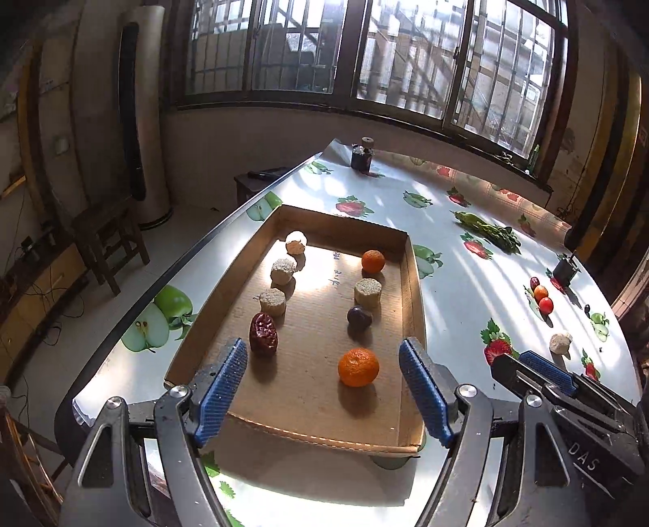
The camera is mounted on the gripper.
1. How distant is the surface at x=119, y=221 from the dark plum near x=359, y=316 in millimeters? Roughly is fine.
1651
2. What's the range from the camera to the surface at x=157, y=205 in millimeters? Roughly is fine.
1513
3. what depth is the dark plum near x=359, y=316 at
(Unit: millimeters) Roughly is fine.
248
4. I'm trying to tell which is farther from the camera, the shallow cardboard tray near x=415, y=284 or the red date near x=264, y=333.
shallow cardboard tray
